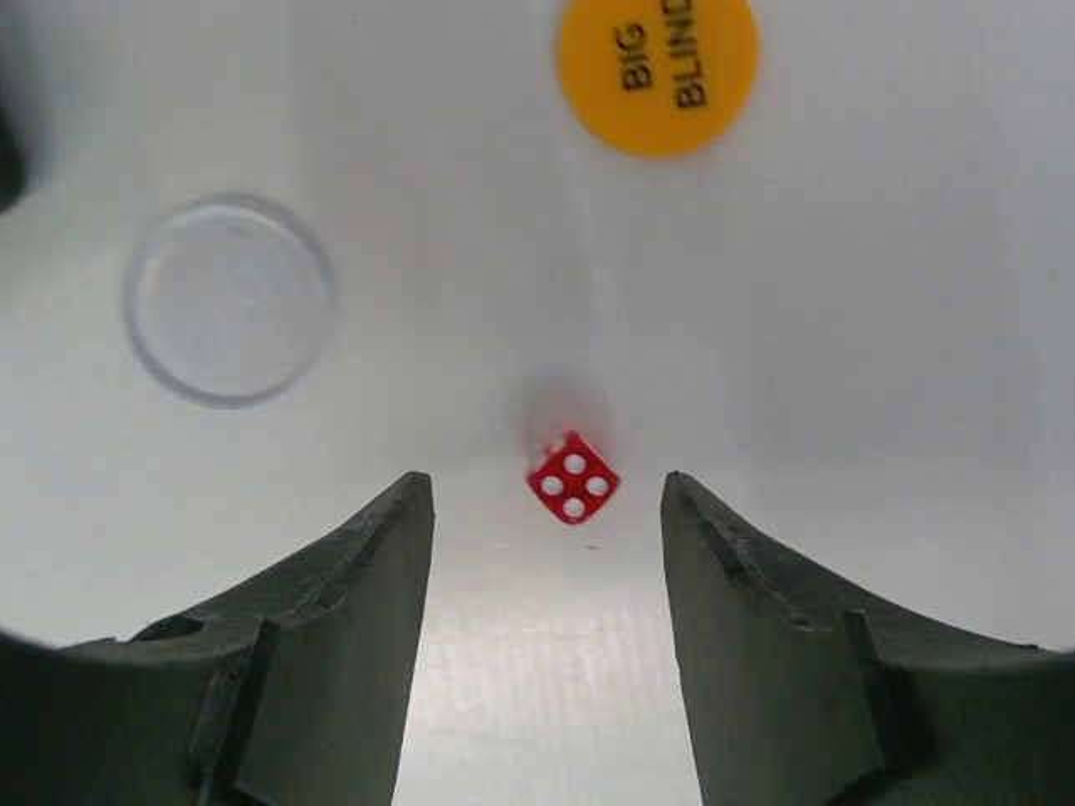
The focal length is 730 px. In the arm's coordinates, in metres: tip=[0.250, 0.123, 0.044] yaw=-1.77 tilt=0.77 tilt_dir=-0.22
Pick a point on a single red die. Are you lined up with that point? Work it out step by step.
Single red die: at (573, 479)
Where the gripper would land, going straight down: (545, 461)
Offset right in the picture ≈ 0.007 m
Offset up in the picture ≈ -0.004 m
Picture right, in the arm's axes = (cos(yaw), sin(yaw)) = (cos(-1.77), sin(-1.77)) = (-0.198, -0.980)
Picture up, in the arm's axes = (-sin(yaw), cos(yaw)) = (0.980, -0.198)
Move = offset right × picture right + offset up × picture up = 0.007 × (-0.198, -0.980) + (-0.004) × (0.980, -0.198) = (-0.005, -0.006) m
New position = tip + move = (0.250, 0.123) + (-0.005, -0.006) = (0.245, 0.117) m
Length of the move = √((-0.005)² + (-0.006)²) = 0.008 m
Lined up (within 0.02 m)? 0.008 < 0.02, so yes
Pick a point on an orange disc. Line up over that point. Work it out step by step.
Orange disc: at (657, 68)
Where the gripper would land, going straight down: (545, 461)
Offset right in the picture ≈ 0.028 m
Offset up in the picture ≈ 0.094 m
Picture right, in the arm's axes = (cos(yaw), sin(yaw)) = (cos(-1.77), sin(-1.77)) = (-0.198, -0.980)
Picture up, in the arm's axes = (-sin(yaw), cos(yaw)) = (0.980, -0.198)
Move = offset right × picture right + offset up × picture up = 0.028 × (-0.198, -0.980) + 0.094 × (0.980, -0.198) = (0.087, -0.046) m
New position = tip + move = (0.250, 0.123) + (0.087, -0.046) = (0.337, 0.077) m
Length of the move = √(0.087² + (-0.046)²) = 0.098 m
Already lined up (within 0.02 m)? 0.098 ≥ 0.02, so no
